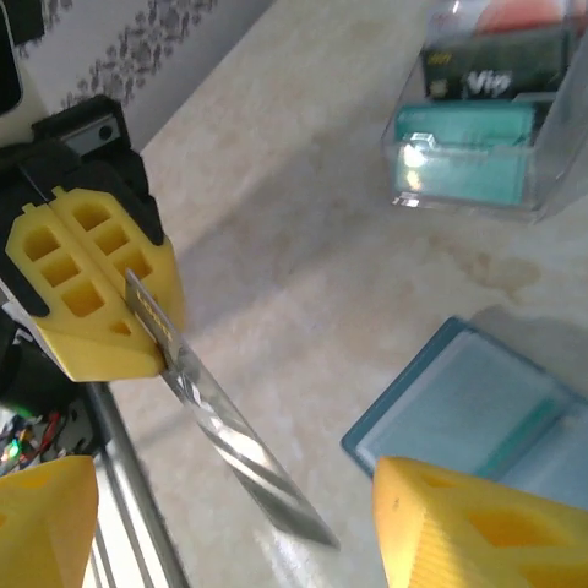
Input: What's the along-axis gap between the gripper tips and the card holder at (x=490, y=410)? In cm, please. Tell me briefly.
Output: 13 cm ahead.
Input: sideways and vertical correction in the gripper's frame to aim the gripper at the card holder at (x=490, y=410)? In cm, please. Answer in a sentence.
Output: The gripper should go 13 cm to the right and 9 cm down.
